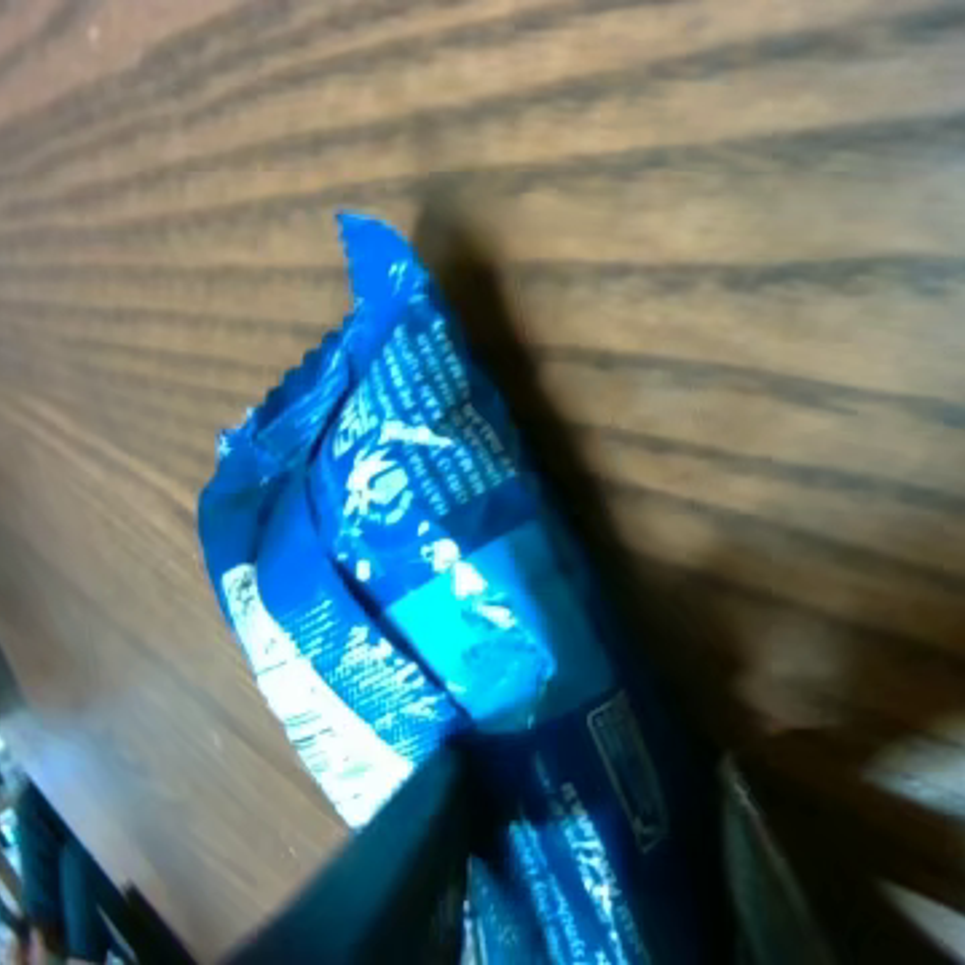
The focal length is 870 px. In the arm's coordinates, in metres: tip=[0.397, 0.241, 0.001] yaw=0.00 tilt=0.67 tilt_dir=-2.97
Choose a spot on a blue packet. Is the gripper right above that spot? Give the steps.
Blue packet: at (424, 625)
Spot straight below the gripper: (590, 797)
Offset right in the picture ≈ -0.014 m
Offset up in the picture ≈ 0.023 m
Picture right, in the arm's axes = (cos(yaw), sin(yaw)) = (cos(0.00), sin(0.00)) = (1.000, 0.000)
Picture up, in the arm's axes = (-sin(yaw), cos(yaw)) = (0.000, 1.000)
Move = offset right × picture right + offset up × picture up = -0.014 × (1.000, 0.000) + 0.023 × (0.000, 1.000) = (-0.014, 0.023) m
New position = tip + move = (0.397, 0.241) + (-0.014, 0.023) = (0.383, 0.264) m
Length of the move = √((-0.014)² + 0.023²) = 0.027 m
Lined up (within 0.02 m)? 0.027 ≥ 0.02, so no
